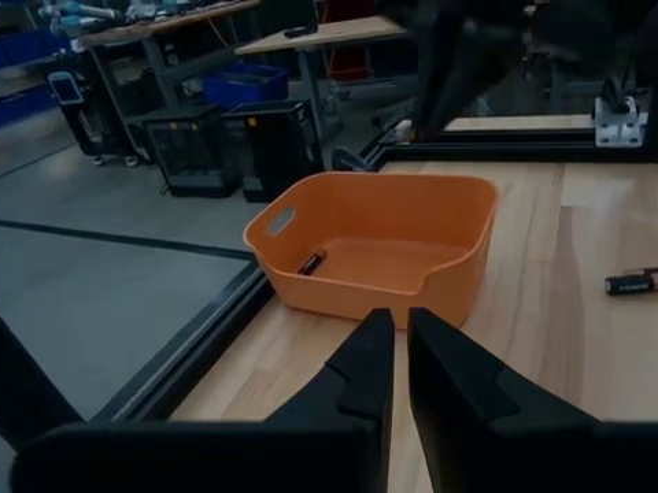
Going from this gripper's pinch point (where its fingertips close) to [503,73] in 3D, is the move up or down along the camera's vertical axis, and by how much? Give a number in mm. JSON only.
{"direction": "up", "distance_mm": 142}

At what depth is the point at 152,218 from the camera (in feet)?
9.113

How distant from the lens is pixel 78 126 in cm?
384.6

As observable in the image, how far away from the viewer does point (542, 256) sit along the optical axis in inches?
15.95

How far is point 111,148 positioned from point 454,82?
409.7 cm

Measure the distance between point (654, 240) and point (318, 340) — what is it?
321 millimetres

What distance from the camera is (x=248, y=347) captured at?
0.385m

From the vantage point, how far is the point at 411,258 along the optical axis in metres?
0.443

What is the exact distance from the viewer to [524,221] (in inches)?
18.12

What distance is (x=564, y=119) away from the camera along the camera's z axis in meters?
0.650

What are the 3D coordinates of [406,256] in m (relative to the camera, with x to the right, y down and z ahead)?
(0.079, 0.010, 0.447)

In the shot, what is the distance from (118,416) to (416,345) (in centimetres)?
30.2

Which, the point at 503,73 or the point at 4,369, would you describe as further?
the point at 4,369

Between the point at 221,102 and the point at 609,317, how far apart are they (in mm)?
3431

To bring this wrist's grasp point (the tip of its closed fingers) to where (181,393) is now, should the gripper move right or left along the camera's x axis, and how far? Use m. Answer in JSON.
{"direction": "left", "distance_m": 0.131}

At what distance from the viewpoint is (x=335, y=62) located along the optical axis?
366.0 cm

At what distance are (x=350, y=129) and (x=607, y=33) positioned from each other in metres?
3.311

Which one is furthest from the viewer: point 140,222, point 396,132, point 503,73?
point 140,222

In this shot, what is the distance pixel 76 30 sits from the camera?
3432 millimetres

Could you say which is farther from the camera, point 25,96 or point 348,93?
point 25,96

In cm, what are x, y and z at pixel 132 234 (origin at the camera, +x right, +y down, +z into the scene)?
(-113.4, -6.7, 263.6)

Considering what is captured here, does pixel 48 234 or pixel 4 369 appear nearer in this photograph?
pixel 4 369

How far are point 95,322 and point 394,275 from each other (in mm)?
1872

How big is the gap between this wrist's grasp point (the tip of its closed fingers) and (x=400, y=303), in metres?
0.227

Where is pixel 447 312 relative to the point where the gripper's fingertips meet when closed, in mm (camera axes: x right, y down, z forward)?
(75, 31, 227)

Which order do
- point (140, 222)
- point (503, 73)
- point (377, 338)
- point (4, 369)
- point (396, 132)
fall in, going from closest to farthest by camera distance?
point (377, 338)
point (503, 73)
point (396, 132)
point (4, 369)
point (140, 222)

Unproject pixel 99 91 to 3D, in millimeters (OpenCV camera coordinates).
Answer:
(-1806, -1229, 3605)
